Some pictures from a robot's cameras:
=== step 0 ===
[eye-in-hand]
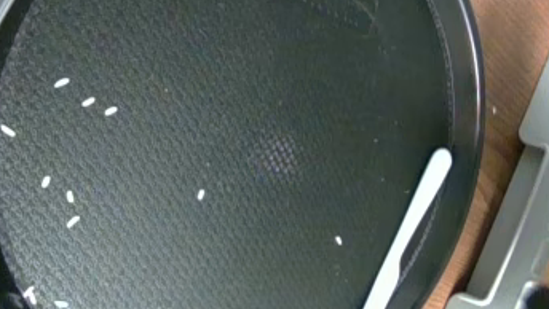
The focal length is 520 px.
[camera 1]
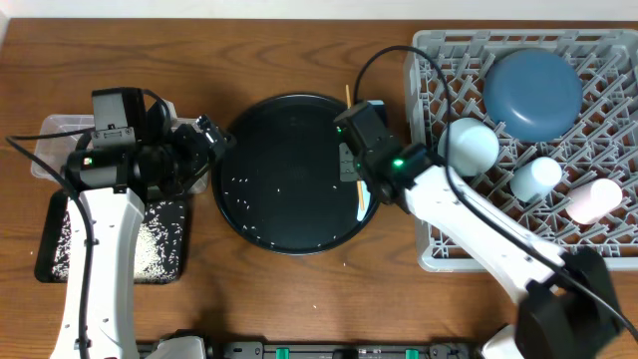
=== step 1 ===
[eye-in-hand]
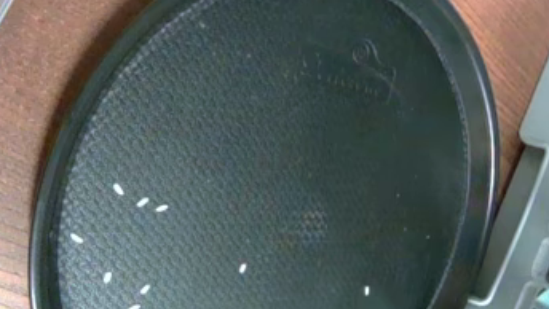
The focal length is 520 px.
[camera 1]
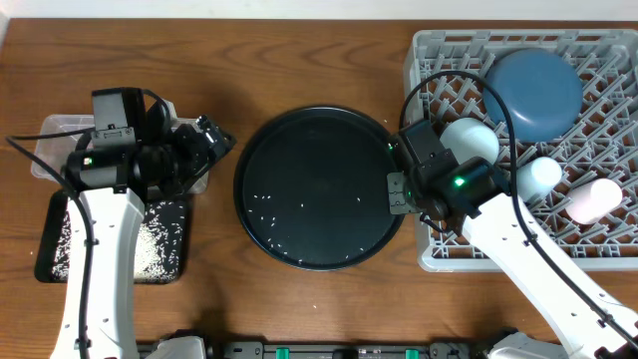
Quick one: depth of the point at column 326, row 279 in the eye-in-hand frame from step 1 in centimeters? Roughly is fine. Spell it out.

thirty-seven centimetres

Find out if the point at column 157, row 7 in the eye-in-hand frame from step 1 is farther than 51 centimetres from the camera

no

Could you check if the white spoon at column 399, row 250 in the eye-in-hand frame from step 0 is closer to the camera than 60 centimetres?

yes

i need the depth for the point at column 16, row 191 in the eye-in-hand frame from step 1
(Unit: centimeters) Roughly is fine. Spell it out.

twenty-five centimetres

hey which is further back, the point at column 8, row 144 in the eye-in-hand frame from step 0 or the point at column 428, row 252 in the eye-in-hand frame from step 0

the point at column 428, row 252 in the eye-in-hand frame from step 0

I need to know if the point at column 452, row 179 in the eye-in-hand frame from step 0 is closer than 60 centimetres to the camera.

yes

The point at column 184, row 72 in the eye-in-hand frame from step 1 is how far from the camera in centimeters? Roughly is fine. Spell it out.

twenty-eight centimetres

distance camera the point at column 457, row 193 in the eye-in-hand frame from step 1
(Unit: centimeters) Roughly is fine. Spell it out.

forty-four centimetres

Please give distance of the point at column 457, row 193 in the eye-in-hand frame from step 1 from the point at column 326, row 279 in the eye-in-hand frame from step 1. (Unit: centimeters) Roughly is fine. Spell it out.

fifteen centimetres

